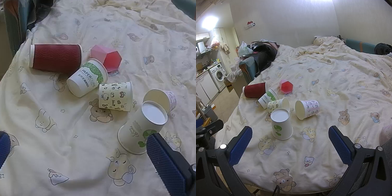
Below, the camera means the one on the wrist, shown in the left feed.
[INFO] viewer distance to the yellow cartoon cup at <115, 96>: 33 centimeters.
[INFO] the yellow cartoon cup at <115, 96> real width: 7 centimeters.
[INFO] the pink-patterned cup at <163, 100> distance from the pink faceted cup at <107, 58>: 20 centimeters.
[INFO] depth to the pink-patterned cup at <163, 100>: 31 centimeters.
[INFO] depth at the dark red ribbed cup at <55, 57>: 38 centimeters.
